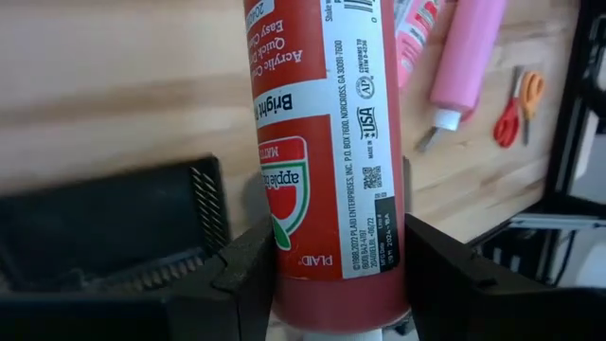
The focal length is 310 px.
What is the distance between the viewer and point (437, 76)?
35.3 centimetres

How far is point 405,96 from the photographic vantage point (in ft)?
1.16

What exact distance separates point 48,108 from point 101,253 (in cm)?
10.9

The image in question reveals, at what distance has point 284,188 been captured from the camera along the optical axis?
8.6cm

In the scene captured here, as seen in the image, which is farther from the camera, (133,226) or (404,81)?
(404,81)

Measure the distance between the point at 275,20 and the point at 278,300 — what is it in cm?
8.0

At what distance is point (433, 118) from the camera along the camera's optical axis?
388 millimetres

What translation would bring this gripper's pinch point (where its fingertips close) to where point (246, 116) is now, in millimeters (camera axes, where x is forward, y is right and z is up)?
(159, -62, 69)

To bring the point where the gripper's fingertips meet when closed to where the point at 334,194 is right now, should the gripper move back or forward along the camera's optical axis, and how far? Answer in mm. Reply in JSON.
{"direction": "back", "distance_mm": 29}

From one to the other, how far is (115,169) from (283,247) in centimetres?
20.1

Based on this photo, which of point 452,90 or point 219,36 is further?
point 452,90

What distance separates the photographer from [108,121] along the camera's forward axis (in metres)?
0.22

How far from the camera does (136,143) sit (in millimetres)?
233

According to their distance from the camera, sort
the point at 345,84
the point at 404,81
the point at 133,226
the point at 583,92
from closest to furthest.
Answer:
the point at 345,84 < the point at 133,226 < the point at 404,81 < the point at 583,92

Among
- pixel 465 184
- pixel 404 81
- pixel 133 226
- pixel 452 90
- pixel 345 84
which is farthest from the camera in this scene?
pixel 465 184

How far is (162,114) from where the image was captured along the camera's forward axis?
9.30 inches

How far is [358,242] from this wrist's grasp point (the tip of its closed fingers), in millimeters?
28

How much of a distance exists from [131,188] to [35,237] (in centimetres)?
6.7

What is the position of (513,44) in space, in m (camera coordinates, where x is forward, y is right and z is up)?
(0.427, 0.293, 0.182)

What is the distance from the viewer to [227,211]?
0.28 metres

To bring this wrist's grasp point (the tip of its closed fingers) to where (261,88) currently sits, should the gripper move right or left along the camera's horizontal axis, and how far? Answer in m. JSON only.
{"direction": "left", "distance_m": 0.023}

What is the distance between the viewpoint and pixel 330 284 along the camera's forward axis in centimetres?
8.2

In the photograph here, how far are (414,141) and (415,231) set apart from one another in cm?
31.6

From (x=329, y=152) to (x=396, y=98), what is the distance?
27 millimetres

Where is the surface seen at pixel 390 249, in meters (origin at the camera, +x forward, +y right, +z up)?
(0.085, 0.024, -0.021)

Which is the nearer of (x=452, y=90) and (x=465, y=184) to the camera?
(x=452, y=90)

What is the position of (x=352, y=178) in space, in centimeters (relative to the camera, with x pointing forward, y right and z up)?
(8.1, 1.2, -0.1)
